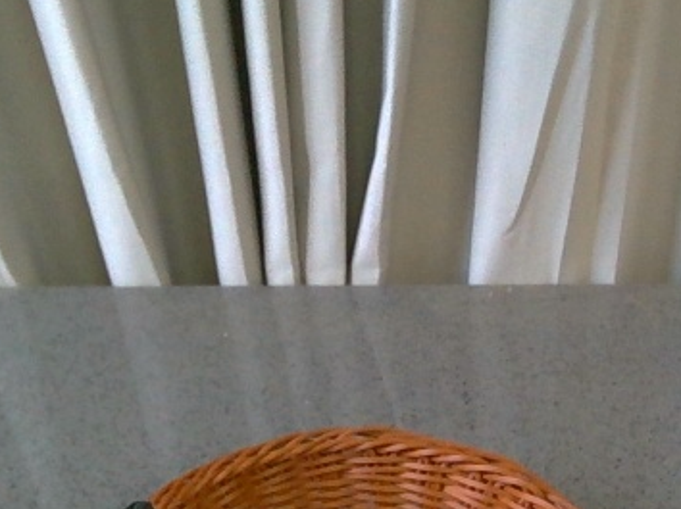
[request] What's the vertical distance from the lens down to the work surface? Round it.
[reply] 30cm
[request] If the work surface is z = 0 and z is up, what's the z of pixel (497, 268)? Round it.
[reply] 2cm
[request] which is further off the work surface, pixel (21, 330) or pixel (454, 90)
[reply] pixel (454, 90)
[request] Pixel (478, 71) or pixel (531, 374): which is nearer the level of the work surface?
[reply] pixel (531, 374)
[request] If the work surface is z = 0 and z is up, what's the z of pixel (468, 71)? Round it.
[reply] 17cm
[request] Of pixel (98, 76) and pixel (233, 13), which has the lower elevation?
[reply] pixel (98, 76)
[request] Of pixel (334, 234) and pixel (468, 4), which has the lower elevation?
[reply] pixel (334, 234)
